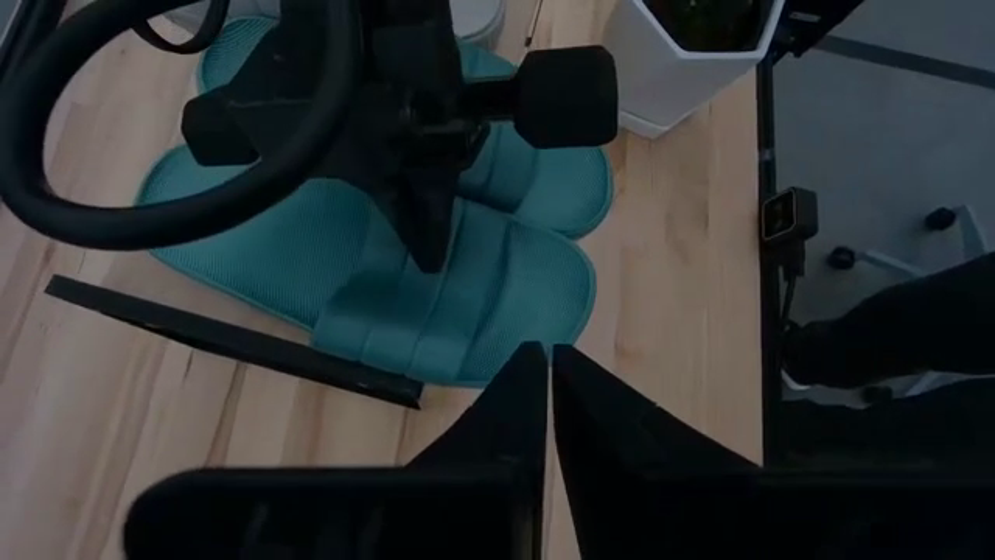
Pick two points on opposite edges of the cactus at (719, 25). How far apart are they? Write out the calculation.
Actual size ~ 8.8 cm
Edges: (663, 25), (762, 25)
Size in the image = 762 - 663 = 99 px
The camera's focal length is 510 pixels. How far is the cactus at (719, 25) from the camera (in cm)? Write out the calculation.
Depth = focal length * actual size / size in the image = 510 * 8.8 / 99 = 45.3 cm
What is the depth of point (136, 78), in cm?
47.8
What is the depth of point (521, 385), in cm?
8.3
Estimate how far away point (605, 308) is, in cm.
48.3
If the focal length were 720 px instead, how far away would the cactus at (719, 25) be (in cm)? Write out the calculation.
Depth = focal length * actual size / size in the image = 720 * 8.8 / 99 = 64.0 cm
